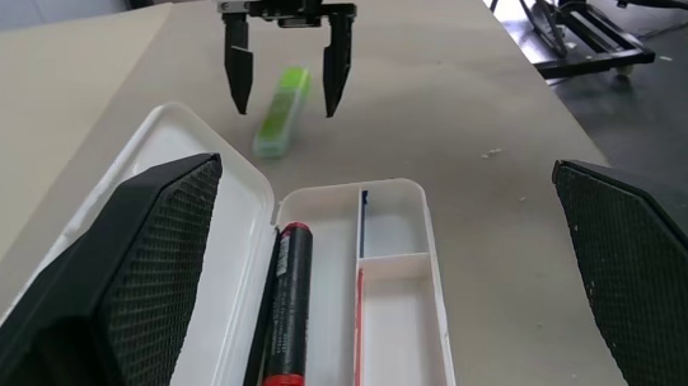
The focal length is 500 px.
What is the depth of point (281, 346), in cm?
22.2
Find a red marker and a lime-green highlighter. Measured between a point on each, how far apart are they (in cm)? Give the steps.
Red marker: pixel (284, 373), depth ≈ 21.2 cm
Lime-green highlighter: pixel (272, 139), depth ≈ 37.7 cm
Difference in the image plane ≈ 10.6 cm
Depth difference = 37.7 - 21.2 = 16.5 cm
Distance = √(difference in the image plane² + depth difference²) = √(10.6² + 16.5²) = 19.6 cm
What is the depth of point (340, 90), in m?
0.371
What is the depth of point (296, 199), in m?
0.303
